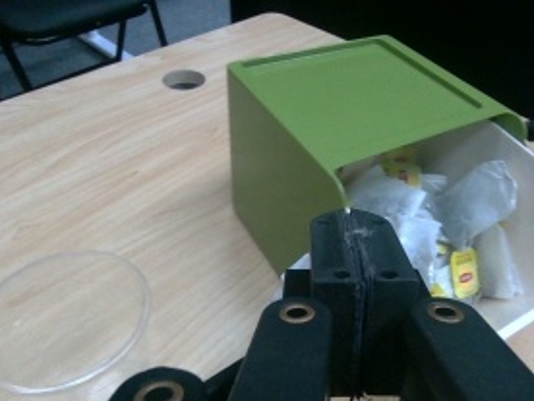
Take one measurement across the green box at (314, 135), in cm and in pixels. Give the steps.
Actual size ≈ 16.9 cm
Endpoints: (232, 180), (438, 68)
Size in pixels = sqrt((438 - 232)^2 + (180 - 68)^2) = 234 px
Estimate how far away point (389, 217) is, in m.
0.28
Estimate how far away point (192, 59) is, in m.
0.54
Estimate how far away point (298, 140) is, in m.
0.22
